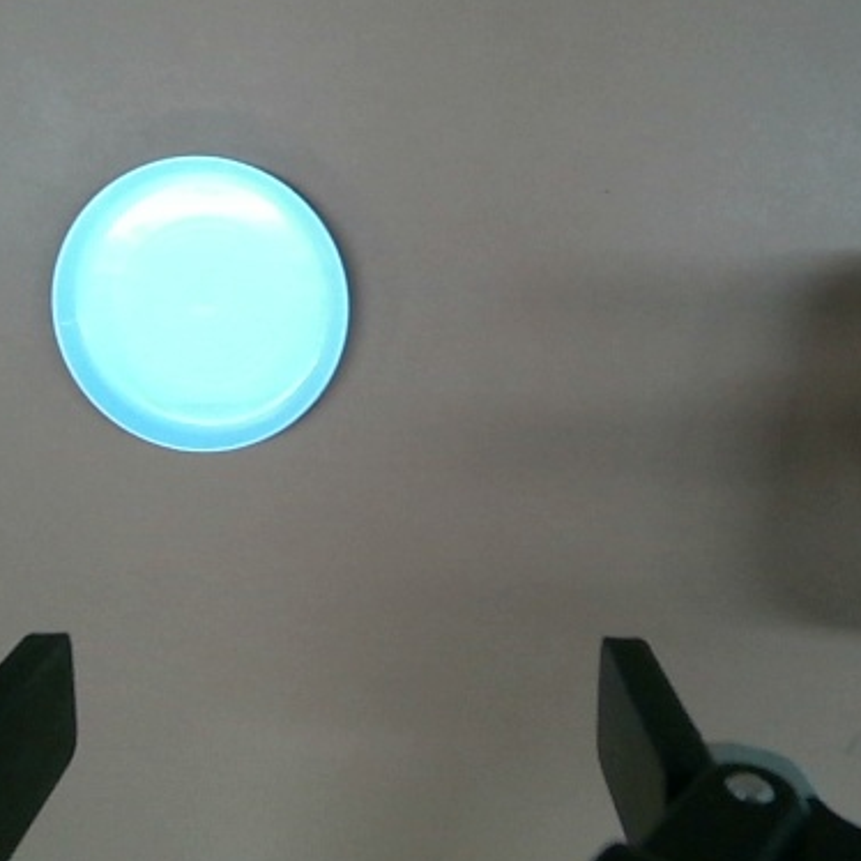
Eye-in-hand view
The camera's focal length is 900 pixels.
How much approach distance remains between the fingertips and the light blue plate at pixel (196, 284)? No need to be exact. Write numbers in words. forty-one centimetres
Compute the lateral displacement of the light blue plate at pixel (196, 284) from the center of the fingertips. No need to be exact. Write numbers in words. left by eleven centimetres
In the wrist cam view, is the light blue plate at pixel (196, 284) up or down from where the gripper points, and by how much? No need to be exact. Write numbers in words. up by seven centimetres
